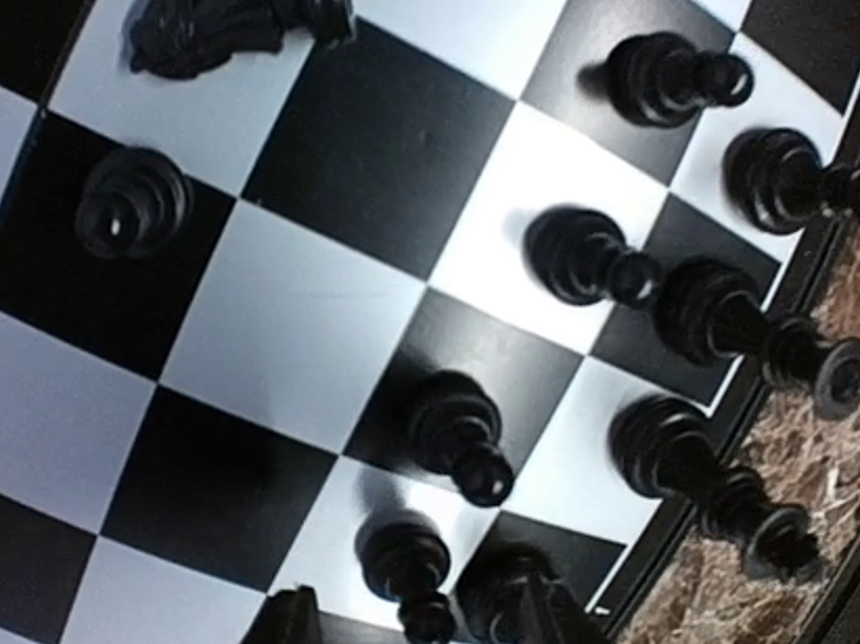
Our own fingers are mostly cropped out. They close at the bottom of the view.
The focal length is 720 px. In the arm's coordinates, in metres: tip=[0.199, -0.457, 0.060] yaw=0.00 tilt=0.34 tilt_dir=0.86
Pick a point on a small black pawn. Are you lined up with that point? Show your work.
Small black pawn: pixel (132, 212)
Spot straight below the gripper: (395, 547)
Offset right in the picture ≈ -0.034 m
Offset up in the picture ≈ 0.058 m
Picture right, in the arm's axes = (cos(yaw), sin(yaw)) = (cos(0.00), sin(0.00)) = (1.000, 0.000)
Picture up, in the arm's axes = (-sin(yaw), cos(yaw)) = (0.000, 1.000)
Move = offset right · picture right + offset up · picture up = -0.034 · (1.000, 0.000) + 0.058 · (0.000, 1.000) = (-0.034, 0.058) m
Target = tip + move = (0.199, -0.457) + (-0.034, 0.058) = (0.165, -0.399) m
Distance to move = √((-0.034)² + 0.058²) = 0.067 m
Lined up (within 0.02 m)? 0.067 ≥ 0.02, so no
